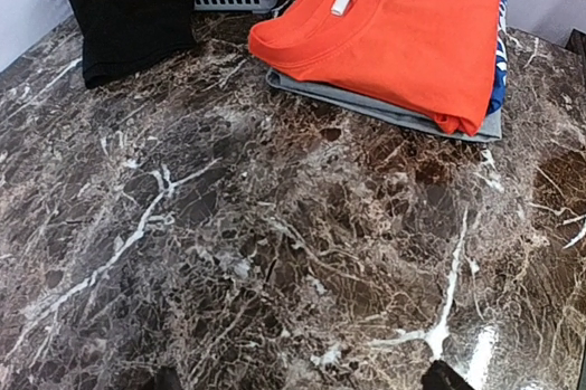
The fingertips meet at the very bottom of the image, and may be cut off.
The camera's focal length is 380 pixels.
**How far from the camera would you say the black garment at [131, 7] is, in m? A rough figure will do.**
0.39

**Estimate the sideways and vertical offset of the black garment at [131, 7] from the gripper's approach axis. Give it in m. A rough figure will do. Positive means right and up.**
[-0.19, 0.12]

